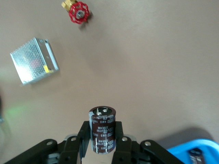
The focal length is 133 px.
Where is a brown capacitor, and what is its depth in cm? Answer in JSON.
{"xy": [102, 130], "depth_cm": 13.8}
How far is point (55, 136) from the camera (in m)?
0.432
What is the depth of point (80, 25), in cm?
34.8
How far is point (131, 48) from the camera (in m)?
0.318
